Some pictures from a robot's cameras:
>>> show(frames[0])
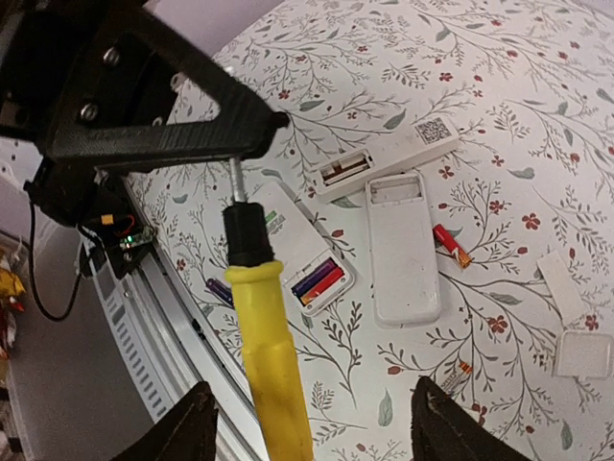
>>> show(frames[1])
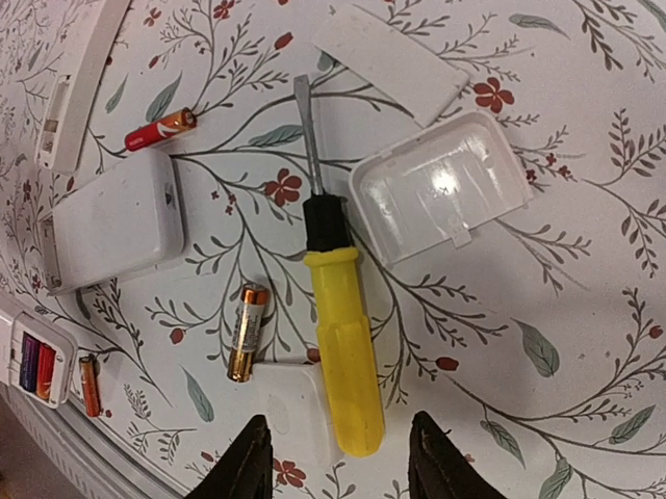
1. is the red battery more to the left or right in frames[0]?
Right.
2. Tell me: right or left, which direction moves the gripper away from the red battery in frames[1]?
Right.
